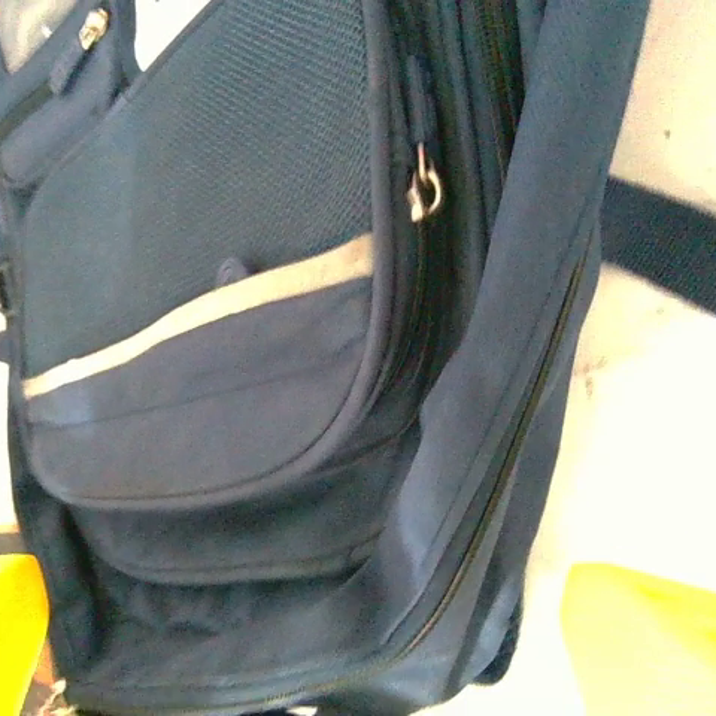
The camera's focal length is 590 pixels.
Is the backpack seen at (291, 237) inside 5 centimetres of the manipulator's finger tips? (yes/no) No.
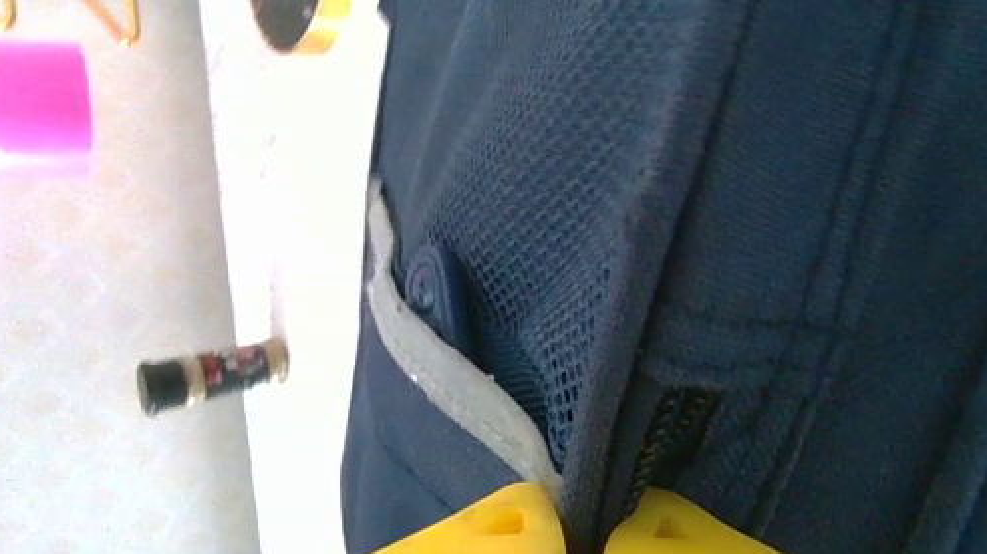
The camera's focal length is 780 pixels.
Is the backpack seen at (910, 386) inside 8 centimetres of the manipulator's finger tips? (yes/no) Yes.
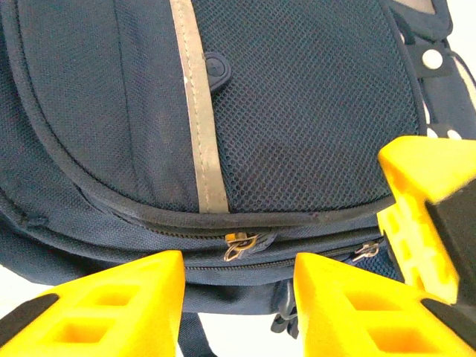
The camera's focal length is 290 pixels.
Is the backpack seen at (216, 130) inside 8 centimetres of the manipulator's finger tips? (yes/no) Yes.
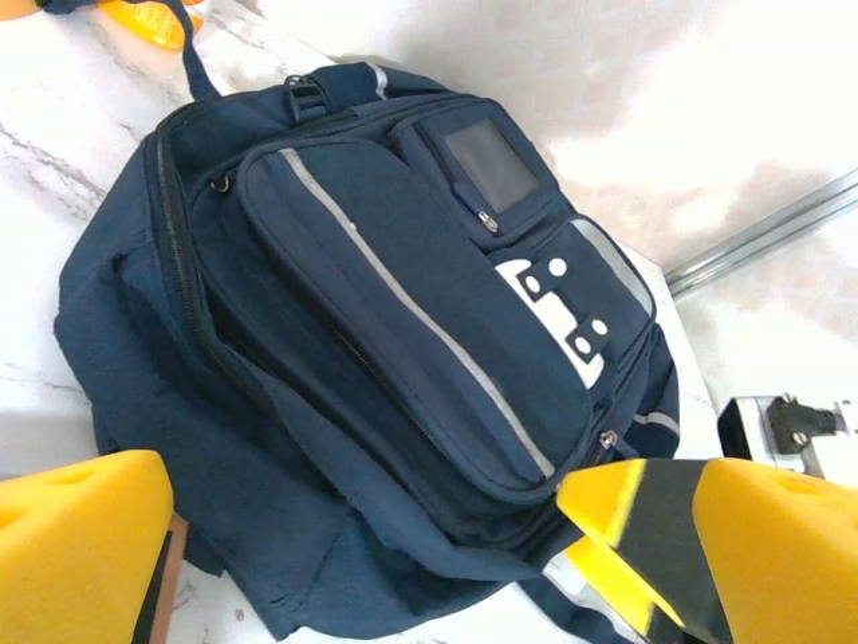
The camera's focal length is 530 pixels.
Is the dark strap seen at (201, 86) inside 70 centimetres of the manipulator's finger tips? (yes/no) Yes.
